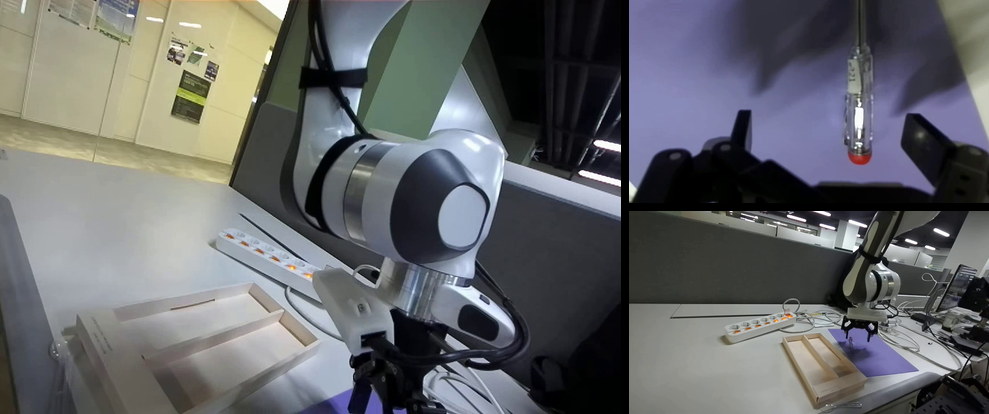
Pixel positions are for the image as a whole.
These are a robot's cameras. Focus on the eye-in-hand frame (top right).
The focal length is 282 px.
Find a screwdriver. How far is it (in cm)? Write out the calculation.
Position in the image: (859, 104)
Endpoints: (849, 57), (872, 57)
Size in the image = 872 - 849 = 23 px
True size ≈ 1.4 cm
Depth = focal length × true size / size in the image = 282 × 1.4 / 23 = 17.2 cm
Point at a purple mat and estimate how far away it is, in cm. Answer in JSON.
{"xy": [644, 46], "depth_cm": 18.7}
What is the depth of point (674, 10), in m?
0.17
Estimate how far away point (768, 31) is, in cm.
17.2
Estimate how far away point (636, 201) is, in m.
0.09
